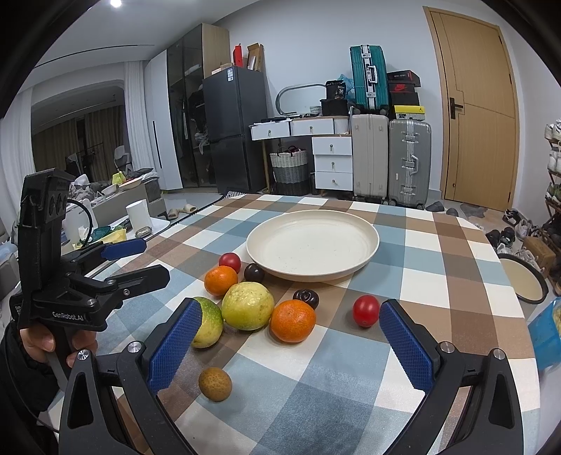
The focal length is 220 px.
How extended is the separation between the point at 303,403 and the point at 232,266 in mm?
194

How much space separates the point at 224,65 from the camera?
1.675m

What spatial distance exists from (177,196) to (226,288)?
118.84 inches

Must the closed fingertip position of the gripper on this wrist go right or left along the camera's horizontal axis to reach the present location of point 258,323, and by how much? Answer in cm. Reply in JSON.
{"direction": "left", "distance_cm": 3.1}

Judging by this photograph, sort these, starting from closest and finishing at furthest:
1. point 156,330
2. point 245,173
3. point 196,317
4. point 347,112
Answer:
point 156,330
point 196,317
point 347,112
point 245,173

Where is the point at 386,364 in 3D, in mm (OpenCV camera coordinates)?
(82, 106, 151)

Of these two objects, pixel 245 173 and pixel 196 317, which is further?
pixel 245 173

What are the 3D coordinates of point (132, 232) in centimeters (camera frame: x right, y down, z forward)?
(-66.0, -4.3, 71.4)

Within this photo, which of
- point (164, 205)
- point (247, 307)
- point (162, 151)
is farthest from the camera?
point (162, 151)

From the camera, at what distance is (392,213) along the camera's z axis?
1.402 ft

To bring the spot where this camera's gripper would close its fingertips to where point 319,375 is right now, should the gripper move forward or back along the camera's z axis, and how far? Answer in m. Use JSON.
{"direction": "forward", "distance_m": 0.024}

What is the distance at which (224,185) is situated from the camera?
2.328 m

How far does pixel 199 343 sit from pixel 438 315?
0.795ft

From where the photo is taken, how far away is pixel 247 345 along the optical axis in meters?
0.187

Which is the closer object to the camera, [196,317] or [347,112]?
[196,317]

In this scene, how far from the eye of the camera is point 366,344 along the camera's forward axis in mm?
175

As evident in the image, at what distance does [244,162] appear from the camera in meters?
2.058

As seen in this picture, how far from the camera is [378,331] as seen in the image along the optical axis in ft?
0.607

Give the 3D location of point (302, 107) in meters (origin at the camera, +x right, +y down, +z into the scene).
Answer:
(0.119, -1.383, 1.897)

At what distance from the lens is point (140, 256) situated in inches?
14.30

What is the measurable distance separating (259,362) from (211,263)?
0.193 m

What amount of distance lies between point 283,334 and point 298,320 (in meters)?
0.018

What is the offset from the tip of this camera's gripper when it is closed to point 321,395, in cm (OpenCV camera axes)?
(2.3, 8.4, 0.8)

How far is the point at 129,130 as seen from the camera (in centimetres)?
232.0

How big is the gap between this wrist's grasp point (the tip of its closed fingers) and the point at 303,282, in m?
0.137

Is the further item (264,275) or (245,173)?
(245,173)

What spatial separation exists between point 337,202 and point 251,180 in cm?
182.7
